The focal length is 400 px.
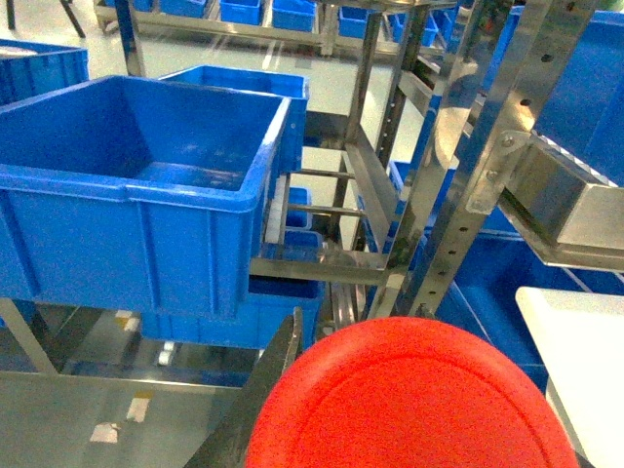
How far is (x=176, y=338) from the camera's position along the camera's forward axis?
0.93 m

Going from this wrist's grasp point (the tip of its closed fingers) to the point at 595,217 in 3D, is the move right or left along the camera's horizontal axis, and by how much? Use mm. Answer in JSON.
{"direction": "right", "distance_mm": 281}

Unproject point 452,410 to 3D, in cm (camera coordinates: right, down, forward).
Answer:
(2.6, 3.3, 7.7)

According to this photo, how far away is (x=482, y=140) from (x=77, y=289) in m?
0.51

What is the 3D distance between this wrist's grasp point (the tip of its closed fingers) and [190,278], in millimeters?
347

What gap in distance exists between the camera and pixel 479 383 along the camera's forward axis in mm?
72

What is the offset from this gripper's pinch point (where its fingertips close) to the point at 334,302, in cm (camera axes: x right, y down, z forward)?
(3.0, 15.2, 103.0)

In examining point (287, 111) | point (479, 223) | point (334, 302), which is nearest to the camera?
point (479, 223)

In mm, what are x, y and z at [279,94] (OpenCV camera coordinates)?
(-124, -435, 1156)

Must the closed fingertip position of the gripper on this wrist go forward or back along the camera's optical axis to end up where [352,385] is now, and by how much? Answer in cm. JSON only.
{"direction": "back", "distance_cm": 3.0}

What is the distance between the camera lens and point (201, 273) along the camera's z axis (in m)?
0.41

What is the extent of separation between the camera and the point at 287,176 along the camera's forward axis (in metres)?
0.90

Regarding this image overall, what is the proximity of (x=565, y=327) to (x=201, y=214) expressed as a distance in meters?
0.45

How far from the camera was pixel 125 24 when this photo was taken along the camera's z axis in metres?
1.02

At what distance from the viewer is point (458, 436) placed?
2.82 inches

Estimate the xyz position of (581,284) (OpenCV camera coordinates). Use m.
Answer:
(0.586, 0.096, 0.883)

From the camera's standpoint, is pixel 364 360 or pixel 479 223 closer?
pixel 364 360

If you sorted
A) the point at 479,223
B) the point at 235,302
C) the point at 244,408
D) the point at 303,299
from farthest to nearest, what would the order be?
the point at 303,299, the point at 479,223, the point at 235,302, the point at 244,408

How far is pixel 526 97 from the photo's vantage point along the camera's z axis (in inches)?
17.95

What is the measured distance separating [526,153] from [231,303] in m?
0.40

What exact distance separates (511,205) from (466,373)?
546mm

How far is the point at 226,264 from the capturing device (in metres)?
0.41

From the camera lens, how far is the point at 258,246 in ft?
1.88

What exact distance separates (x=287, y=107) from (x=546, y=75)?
411mm

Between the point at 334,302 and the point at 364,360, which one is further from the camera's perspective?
the point at 334,302

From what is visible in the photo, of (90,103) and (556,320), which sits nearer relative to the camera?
(556,320)
